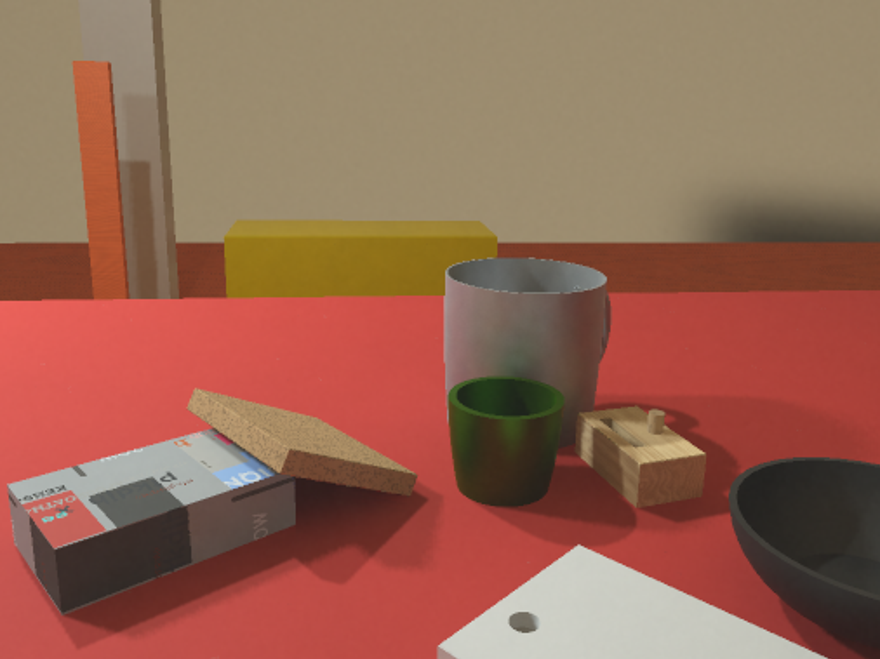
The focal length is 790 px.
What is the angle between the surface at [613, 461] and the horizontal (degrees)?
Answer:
90 deg
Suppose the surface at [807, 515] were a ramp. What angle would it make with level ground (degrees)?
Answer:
49 deg
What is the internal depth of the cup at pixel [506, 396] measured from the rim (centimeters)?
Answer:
4.4 centimetres
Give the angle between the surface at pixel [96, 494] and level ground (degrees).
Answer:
0 deg
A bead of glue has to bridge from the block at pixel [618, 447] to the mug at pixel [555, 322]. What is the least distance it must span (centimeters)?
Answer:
0.6 centimetres
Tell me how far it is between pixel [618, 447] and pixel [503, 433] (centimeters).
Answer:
6.6 centimetres
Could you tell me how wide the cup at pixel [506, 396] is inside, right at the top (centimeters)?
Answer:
4.9 centimetres
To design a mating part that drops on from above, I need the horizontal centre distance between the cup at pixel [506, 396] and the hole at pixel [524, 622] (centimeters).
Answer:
13.2 centimetres
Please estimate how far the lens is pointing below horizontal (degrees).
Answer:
17 deg
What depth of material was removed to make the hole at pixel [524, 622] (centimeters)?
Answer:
0.6 centimetres
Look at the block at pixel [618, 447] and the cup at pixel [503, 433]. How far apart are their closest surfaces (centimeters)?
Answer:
2.5 centimetres
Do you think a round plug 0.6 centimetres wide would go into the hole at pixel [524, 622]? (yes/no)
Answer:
Yes
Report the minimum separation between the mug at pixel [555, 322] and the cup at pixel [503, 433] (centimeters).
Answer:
0.8 centimetres
